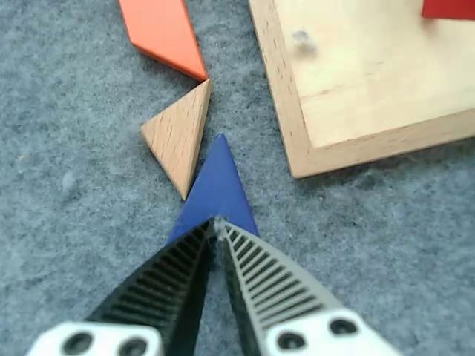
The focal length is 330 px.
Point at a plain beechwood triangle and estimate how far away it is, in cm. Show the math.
Position in the image: (177, 136)
Endpoints: (141, 127), (201, 140)
Span in pixels = sqrt((201 - 141)**2 + (140 - 127)**2) = 61 px
Real span ~ 2.4 cm
Distance = focal length * real span / span in pixels = 330 * 2.4 / 61 = 13.0 cm
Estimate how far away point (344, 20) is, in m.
0.132
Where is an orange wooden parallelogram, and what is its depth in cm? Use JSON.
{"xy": [162, 33], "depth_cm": 13.4}
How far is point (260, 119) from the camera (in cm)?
13.6
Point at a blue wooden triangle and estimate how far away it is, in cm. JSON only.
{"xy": [217, 189], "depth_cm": 12.7}
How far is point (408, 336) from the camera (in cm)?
12.4
